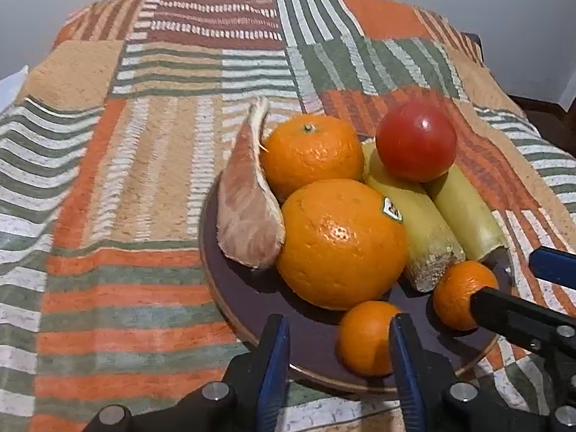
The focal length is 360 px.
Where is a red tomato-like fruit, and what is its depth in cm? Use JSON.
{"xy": [415, 137], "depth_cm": 19.1}
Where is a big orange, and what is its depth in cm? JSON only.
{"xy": [345, 249], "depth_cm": 15.2}
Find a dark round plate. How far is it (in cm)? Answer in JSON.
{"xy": [246, 296], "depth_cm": 16.9}
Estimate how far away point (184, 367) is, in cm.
15.1
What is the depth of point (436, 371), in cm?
8.7
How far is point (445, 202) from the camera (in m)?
0.21
